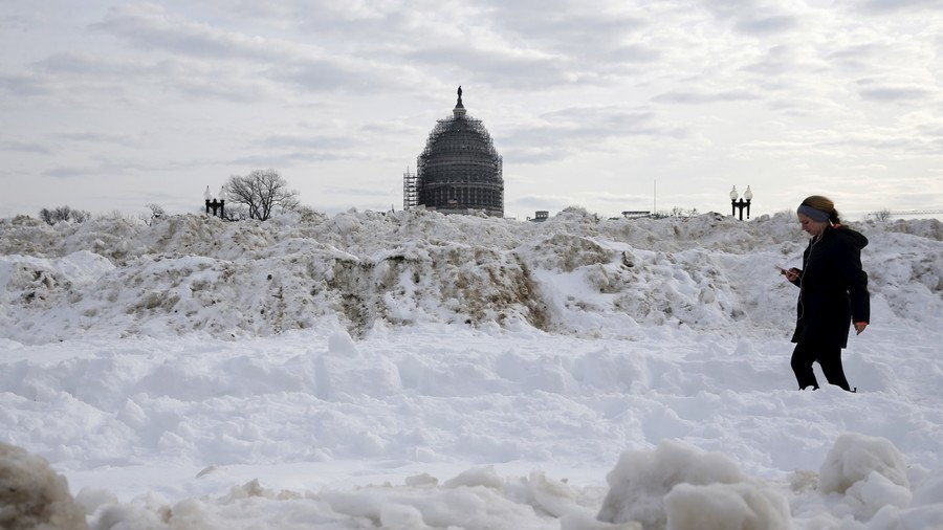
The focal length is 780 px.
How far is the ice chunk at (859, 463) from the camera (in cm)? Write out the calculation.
Edge pixels: (819, 469), (906, 462)
Real size: about 31.7 cm
Apparent size = sqrt((906 - 819)^2 + (469 - 462)^2) = 87 px
Depth = focal length * real size / apparent size = 780 * 31.7 / 87 = 284.2 cm
